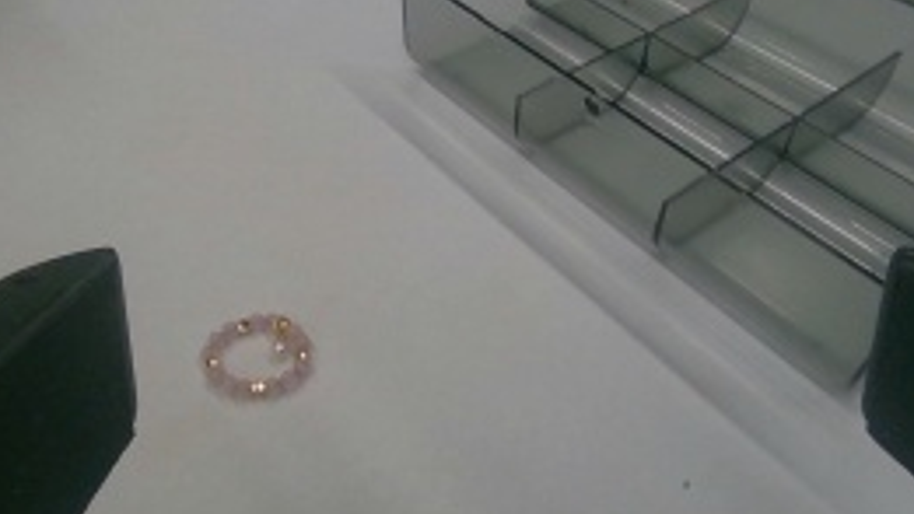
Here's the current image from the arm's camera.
the small pinkish beaded trinket at (x=274, y=326) width, estimated	28 millimeters
depth reading for the small pinkish beaded trinket at (x=274, y=326)	206 millimeters
